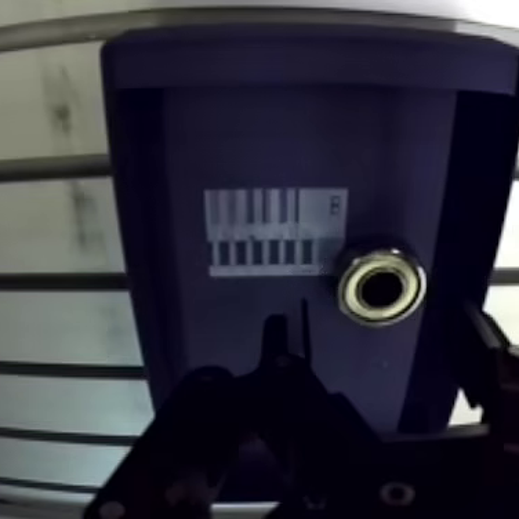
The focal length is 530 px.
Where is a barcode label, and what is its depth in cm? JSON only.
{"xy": [273, 228], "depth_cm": 19.0}
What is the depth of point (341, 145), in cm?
17.6
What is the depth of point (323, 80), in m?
0.141
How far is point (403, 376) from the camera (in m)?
0.235
